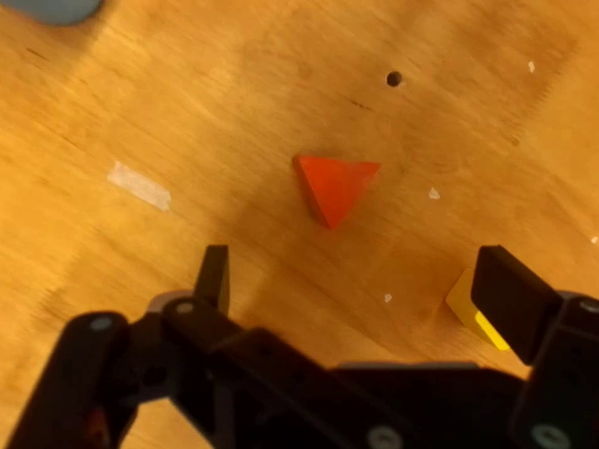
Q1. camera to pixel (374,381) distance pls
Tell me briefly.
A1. The z-distance from the camera to pixel (374,381) is 3.6 inches.

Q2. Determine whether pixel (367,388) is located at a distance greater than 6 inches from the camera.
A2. no

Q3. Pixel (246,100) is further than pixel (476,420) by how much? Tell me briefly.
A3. Subtracting the depth of pixel (476,420) from that of pixel (246,100) gives 8.3 inches.

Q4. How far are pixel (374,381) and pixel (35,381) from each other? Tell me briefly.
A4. As the crow flies, pixel (374,381) to pixel (35,381) is 11.1 inches.

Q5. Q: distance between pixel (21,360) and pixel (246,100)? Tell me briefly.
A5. Between pixel (21,360) and pixel (246,100), the distance is 8.8 inches.

